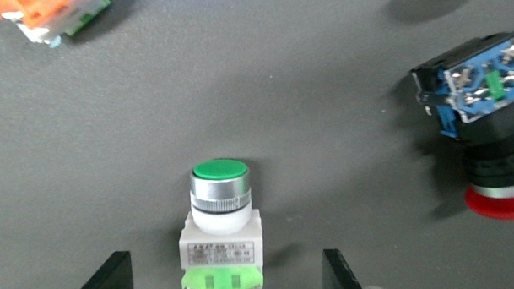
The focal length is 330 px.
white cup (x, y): Not in the image
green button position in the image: 220,233
